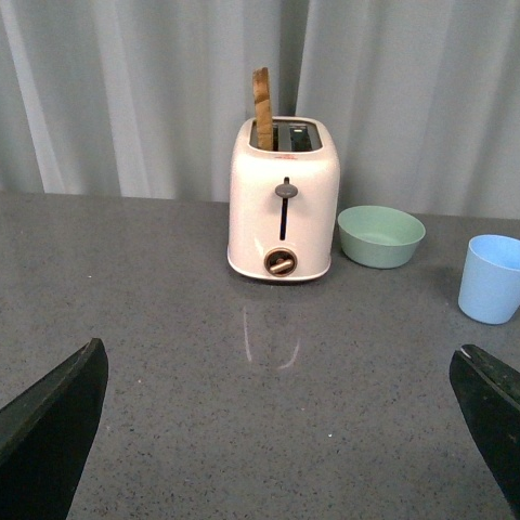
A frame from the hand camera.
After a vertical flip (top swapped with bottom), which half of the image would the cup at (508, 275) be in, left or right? right
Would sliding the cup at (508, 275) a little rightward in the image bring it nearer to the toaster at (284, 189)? no
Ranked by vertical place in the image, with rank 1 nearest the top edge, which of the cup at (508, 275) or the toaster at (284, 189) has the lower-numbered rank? the toaster
